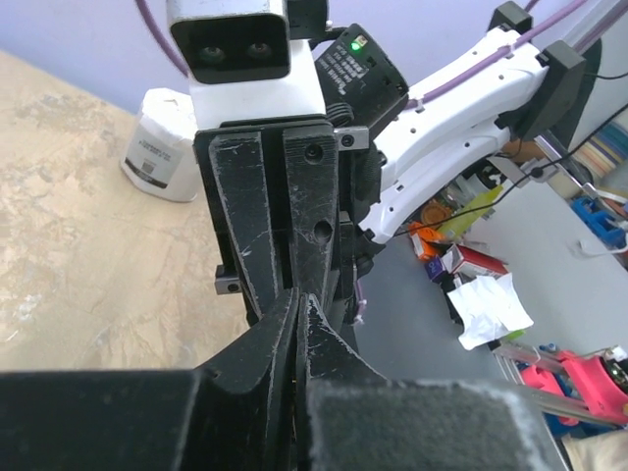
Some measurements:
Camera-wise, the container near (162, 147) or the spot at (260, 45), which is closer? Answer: The spot at (260, 45)
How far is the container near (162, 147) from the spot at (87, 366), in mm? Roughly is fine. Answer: 261 millimeters
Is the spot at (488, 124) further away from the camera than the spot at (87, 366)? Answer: Yes
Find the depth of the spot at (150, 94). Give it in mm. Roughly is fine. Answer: 470 millimeters
